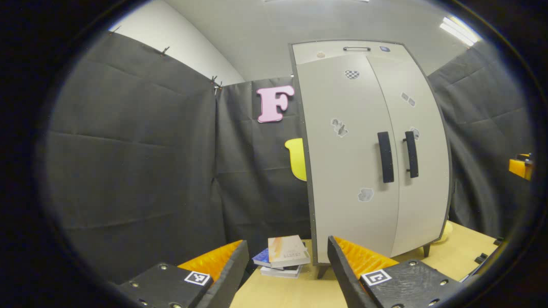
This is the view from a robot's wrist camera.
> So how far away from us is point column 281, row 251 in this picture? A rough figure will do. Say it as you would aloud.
twenty-six inches
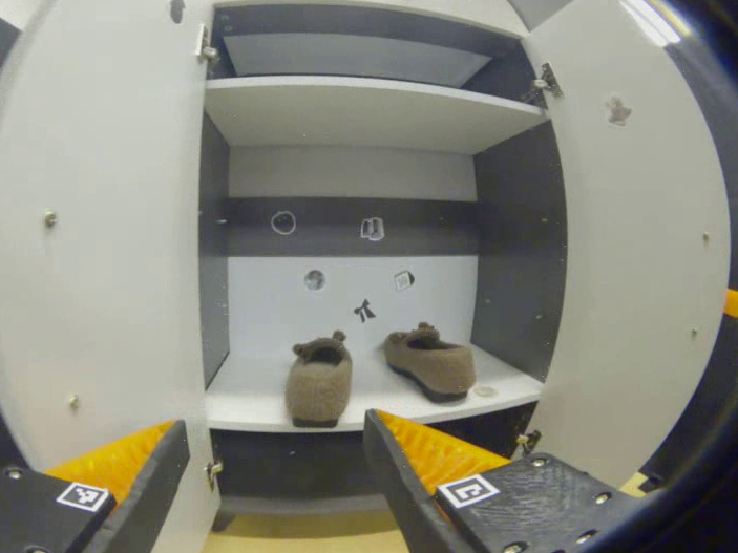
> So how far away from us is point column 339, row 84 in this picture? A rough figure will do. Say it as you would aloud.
fourteen inches
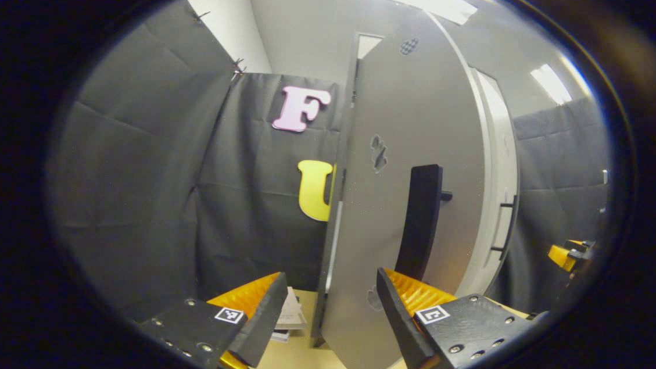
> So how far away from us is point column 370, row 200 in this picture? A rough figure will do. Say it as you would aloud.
ten inches
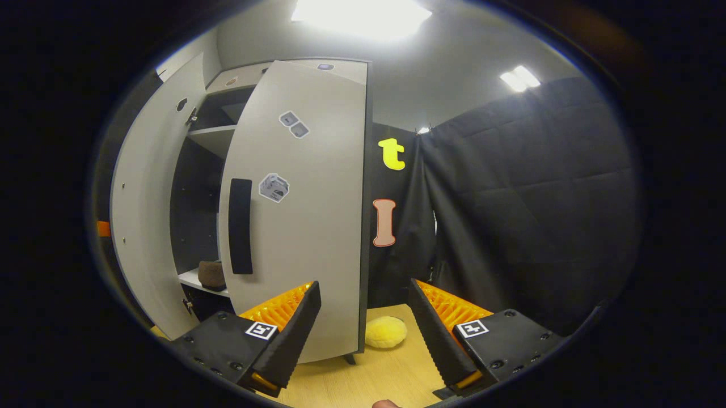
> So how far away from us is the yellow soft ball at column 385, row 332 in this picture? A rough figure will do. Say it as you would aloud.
nineteen inches
